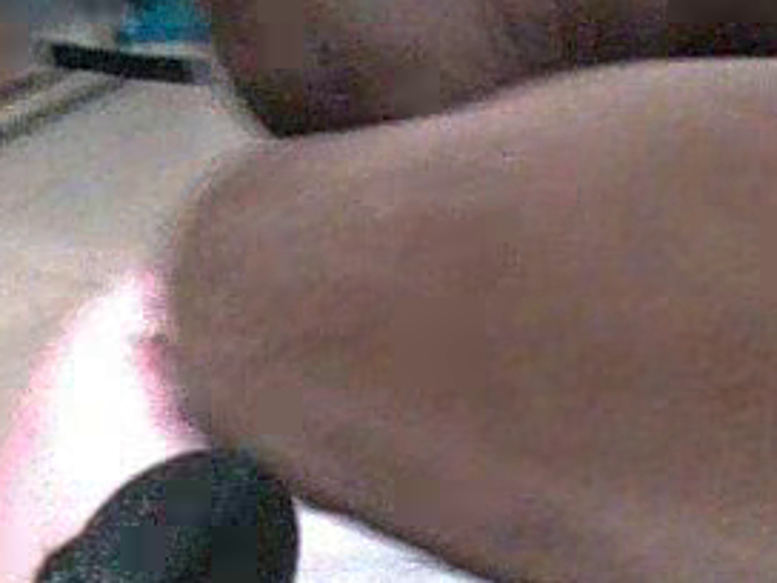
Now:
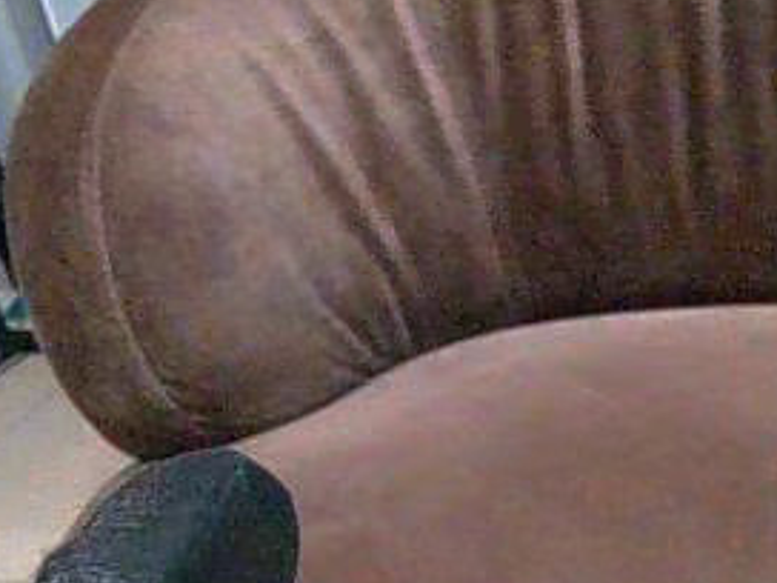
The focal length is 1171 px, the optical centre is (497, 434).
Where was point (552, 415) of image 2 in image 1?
[694, 133]
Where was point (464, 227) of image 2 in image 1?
out of view
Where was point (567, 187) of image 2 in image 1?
out of view
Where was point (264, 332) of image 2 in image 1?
[410, 23]
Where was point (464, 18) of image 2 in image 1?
out of view
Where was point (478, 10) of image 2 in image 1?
out of view
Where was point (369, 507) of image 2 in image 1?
[506, 187]
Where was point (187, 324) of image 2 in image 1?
out of view
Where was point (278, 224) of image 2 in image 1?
out of view
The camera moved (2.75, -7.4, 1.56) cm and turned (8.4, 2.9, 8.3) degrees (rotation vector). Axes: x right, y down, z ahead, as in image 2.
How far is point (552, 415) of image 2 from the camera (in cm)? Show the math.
In image 1: (694, 133)
Lens distortion: small
Without the rotation = (694, 133) rotated by (-8.4, -2.9, -8.3) degrees = (597, 291)
Disparity in y = 291 − 415 = -124 px
Pixels from centre = 291 − 434 = -143 px
Depth = (focal length × move down − pixels from centre × move ahead) ÷ disparity = (1171 × (-7.4) − (-143) × 1.56) ÷ (-124) = (-8665.4 − (-223.08)) ÷ (-124) = -8442.32 ÷ (-124) = 68.1 cm
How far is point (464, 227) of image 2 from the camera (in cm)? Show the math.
In image 1: out of view, so can't triangulate
Depth by eye ≈ 83.3 cm
